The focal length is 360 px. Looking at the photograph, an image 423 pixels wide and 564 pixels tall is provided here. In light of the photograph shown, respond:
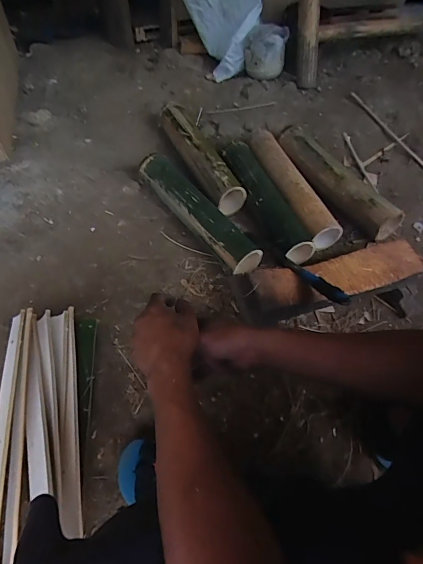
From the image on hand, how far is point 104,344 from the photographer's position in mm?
787

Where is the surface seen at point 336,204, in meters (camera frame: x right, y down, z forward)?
(0.379, -0.233, 1.097)

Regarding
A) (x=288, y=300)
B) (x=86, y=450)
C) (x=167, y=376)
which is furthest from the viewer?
(x=288, y=300)

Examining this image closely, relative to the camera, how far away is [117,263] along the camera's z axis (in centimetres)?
96.2

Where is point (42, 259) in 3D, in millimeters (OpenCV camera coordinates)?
(-434, -57, 933)

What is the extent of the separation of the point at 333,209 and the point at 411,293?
331mm

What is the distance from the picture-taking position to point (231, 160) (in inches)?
45.38

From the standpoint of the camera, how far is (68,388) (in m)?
0.677

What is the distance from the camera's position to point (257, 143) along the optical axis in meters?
1.201

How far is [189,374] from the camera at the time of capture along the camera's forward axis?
370 mm

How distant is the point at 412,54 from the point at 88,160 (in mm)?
2046

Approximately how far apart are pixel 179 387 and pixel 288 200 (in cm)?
83.0

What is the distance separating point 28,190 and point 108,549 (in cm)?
103.4

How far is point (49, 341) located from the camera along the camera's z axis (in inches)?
28.80

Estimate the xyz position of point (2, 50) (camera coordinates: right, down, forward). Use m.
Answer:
(-0.694, -0.767, 1.201)

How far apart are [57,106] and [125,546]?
1523 mm

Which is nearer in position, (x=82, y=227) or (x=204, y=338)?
(x=204, y=338)

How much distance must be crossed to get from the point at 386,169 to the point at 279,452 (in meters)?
1.152

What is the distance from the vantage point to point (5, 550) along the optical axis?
21.73 inches

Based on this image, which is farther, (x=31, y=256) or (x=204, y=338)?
(x=31, y=256)

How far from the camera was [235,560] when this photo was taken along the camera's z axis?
0.241 metres

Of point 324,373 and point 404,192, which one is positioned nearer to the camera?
point 324,373

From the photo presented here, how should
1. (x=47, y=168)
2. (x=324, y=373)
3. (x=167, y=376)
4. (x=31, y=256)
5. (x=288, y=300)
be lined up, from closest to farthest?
1. (x=167, y=376)
2. (x=324, y=373)
3. (x=288, y=300)
4. (x=31, y=256)
5. (x=47, y=168)
